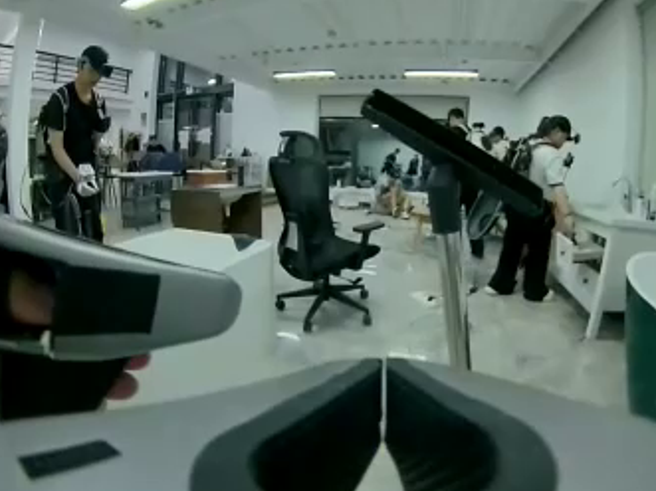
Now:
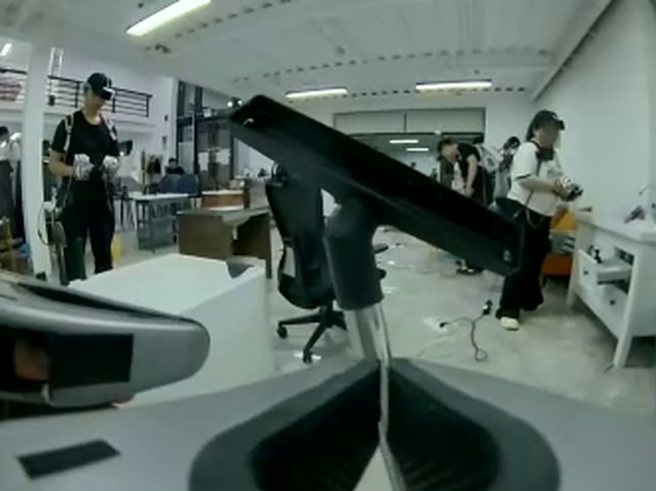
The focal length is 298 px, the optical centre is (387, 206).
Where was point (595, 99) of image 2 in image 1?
[576, 95]
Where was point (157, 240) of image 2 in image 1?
[141, 219]
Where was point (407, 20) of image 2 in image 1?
[401, 8]
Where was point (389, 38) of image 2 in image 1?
[381, 24]
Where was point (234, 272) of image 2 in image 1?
[240, 245]
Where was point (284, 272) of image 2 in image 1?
[286, 246]
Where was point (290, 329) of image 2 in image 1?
[288, 302]
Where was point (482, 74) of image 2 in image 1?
[470, 64]
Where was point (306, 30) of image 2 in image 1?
[300, 12]
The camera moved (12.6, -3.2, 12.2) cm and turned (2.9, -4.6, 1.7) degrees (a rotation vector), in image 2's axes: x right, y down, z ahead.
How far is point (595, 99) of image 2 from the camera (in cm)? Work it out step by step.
Same point in image 1: (576, 95)
Lens distortion: too large to triangulate
Estimated depth ~ 273.7 cm
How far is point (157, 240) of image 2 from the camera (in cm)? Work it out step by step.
Same point in image 1: (141, 219)
Lens distortion: too large to triangulate
Estimated depth ~ 376.8 cm
